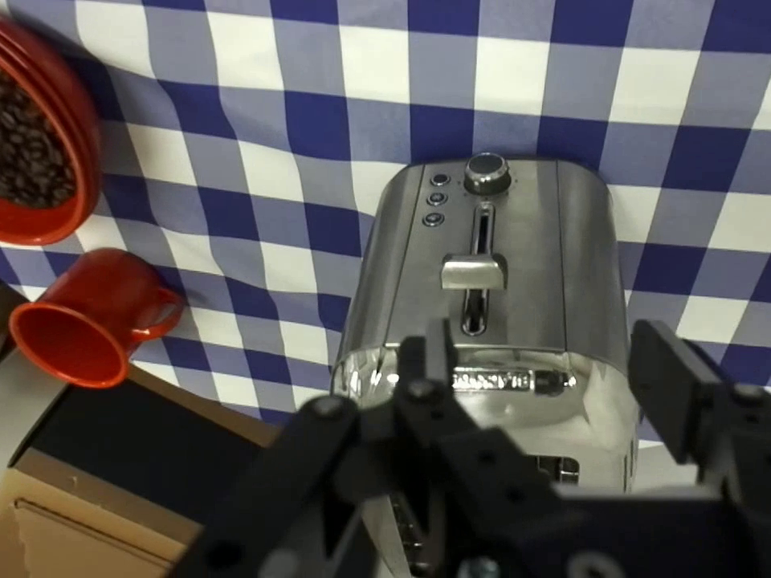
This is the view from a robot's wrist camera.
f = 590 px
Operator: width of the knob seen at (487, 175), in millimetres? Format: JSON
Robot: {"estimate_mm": 25}
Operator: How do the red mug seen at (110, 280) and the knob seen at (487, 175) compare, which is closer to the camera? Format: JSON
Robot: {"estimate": "knob"}
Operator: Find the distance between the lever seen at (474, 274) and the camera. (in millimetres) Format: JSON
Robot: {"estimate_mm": 257}
